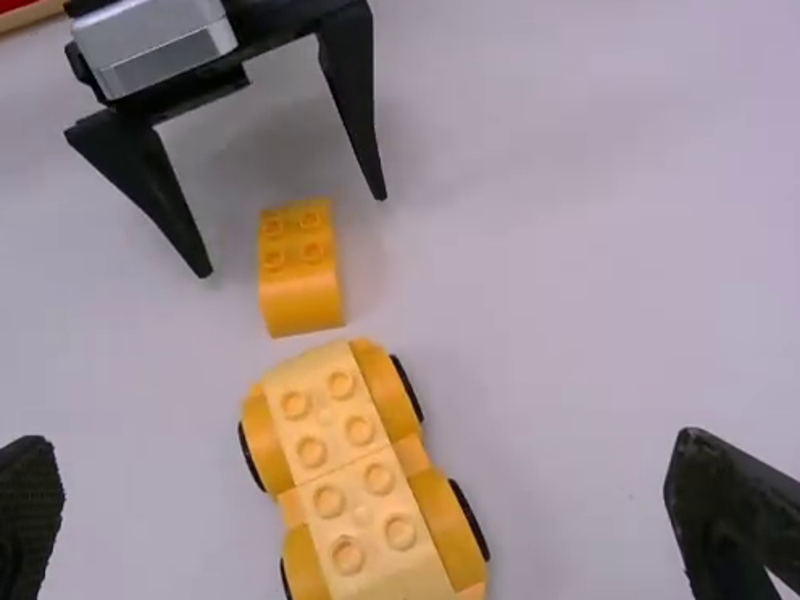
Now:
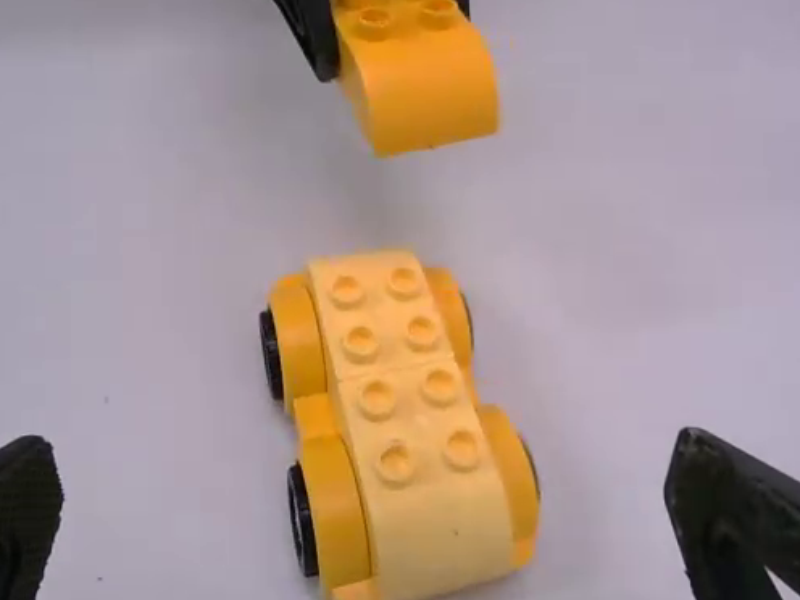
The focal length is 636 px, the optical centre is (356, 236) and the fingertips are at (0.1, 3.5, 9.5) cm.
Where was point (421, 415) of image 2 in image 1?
[364, 505]
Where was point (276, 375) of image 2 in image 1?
[257, 476]
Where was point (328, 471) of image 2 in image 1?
[302, 563]
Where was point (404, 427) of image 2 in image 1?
[351, 519]
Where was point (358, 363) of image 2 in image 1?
[311, 468]
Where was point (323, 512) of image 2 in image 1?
[302, 598]
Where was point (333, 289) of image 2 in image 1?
[281, 406]
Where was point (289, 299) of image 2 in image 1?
[255, 412]
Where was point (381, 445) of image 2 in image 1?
[333, 543]
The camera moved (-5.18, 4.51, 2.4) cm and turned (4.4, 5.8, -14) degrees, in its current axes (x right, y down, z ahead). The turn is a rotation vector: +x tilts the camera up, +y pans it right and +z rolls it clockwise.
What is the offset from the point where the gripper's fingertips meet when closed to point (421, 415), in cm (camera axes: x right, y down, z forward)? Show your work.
Same point in image 1: (364, 505)
Lens distortion: small
With the camera's turn undone = (364, 505) rotated by (-4.4, -5.8, 14) degrees = (225, 553)
Parallax in x = 225 - 421 = -196 px
Pixels from centre = 225 - 356 = -131 px
Depth = (focal length * move right - pixels from centre * move ahead) / parallax = (636 * (-5.18) - (-131) * 2.4) / (-196) = (-3294.48 - (-314.4)) / (-196) = -2980.08 / (-196) = 15.2 cm
Right of the camera = (x - centre x) * depth / focal length = (421 - 356) * 15.2 / 636 = 1.6 cm
Down from the camera = (y - centre y) * depth / focal length = (415 - 236) * 15.2 / 636 = 4.3 cm
Offset = (right, down, depth) - fingertips = (1.6, 4.3, 15.2) - (0.1, 3.5, 9.5) = (1.5, 0.8, 5.7) cm
Would the fingertips close on that exact spot? no
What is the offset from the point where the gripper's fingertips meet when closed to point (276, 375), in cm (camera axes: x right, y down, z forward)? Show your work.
Same point in image 1: (257, 476)
Lens distortion: small
With the camera's turn undone = (257, 476) rotated by (-4.4, -5.8, 14) degrees = (121, 499)
Parallax in x = 121 - 276 = -155 px
Pixels from centre = 121 - 356 = -235 px
Depth = (focal length * move right - pixels from centre * move ahead) / parallax = (636 * (-5.18) - (-235) * 2.4) / (-155) = (-3294.48 - (-564)) / (-155) = -2730.48 / (-155) = 17.6 cm
Right of the camera = (x - centre x) * depth / focal length = (276 - 356) * 17.6 / 636 = -2.2 cm
Down from the camera = (y - centre y) * depth / focal length = (375 - 236) * 17.6 / 636 = 3.8 cm
Offset = (right, down, depth) - fingertips = (-2.2, 3.8, 17.6) - (0.1, 3.5, 9.5) = (-2.3, 0.3, 8.1) cm
Would the fingertips close on that exact spot? no
